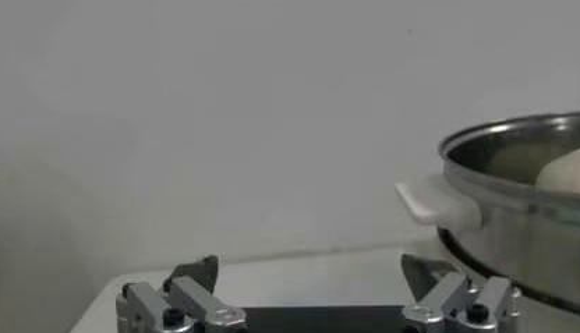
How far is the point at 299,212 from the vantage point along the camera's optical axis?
0.707 m

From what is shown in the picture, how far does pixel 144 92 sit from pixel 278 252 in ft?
1.033

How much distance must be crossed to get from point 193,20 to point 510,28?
0.448 m

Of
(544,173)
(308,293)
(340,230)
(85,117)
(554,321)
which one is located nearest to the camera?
(554,321)

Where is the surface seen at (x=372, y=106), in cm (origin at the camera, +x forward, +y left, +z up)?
(66.8, -12.1, 8.7)

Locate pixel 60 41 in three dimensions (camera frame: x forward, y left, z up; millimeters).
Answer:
(625, 318, 173)

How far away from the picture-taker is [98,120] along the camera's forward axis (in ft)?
2.153

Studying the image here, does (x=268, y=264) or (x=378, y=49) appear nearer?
(x=378, y=49)

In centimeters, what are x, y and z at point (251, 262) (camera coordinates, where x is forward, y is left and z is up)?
(71.3, 6.0, -14.9)

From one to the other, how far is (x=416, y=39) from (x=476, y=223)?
1.308 ft

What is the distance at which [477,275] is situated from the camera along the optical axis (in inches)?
12.69

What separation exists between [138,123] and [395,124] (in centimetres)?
37.5

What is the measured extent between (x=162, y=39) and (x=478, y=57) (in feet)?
1.477

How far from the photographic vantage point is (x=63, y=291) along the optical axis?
0.726m

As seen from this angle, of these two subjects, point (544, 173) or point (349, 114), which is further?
point (349, 114)

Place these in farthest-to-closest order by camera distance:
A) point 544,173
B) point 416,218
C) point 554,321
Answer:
point 544,173, point 416,218, point 554,321

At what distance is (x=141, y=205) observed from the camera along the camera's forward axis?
69.4 centimetres

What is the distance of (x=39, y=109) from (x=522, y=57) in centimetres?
69.8

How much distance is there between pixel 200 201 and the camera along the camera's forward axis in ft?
2.284

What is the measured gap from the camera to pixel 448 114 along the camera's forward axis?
0.675 metres

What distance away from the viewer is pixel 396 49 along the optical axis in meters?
0.648

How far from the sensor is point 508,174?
45.8cm

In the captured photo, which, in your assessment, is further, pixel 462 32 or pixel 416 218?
pixel 462 32
